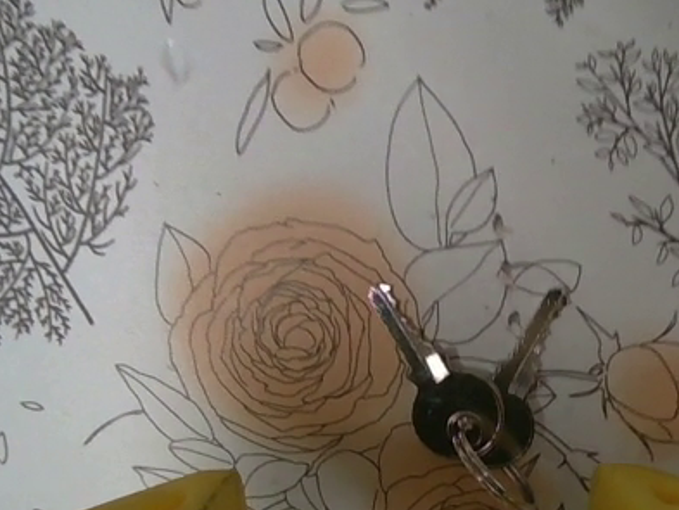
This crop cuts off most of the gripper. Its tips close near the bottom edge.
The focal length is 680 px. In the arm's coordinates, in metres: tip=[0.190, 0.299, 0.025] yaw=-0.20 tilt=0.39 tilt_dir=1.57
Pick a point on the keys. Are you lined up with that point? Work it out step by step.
Keys: pixel (448, 414)
Spot straight below the gripper: (423, 461)
Offset right in the image ≈ 0.004 m
Offset up in the image ≈ 0.009 m
Image right, in the arm's axes = (cos(yaw), sin(yaw)) = (cos(-0.20), sin(-0.20)) = (0.980, -0.199)
Image up, in the arm's axes = (-sin(yaw), cos(yaw)) = (0.199, 0.980)
Move = offset right × image right + offset up × image up = 0.004 × (0.980, -0.199) + 0.009 × (0.199, 0.980) = (0.006, 0.008) m
Target = tip + move = (0.190, 0.299) + (0.006, 0.008) = (0.196, 0.307) m
Distance to move = √(0.006² + 0.008²) = 0.010 m
Lined up (within 0.02 m)? 0.010 < 0.02, so yes
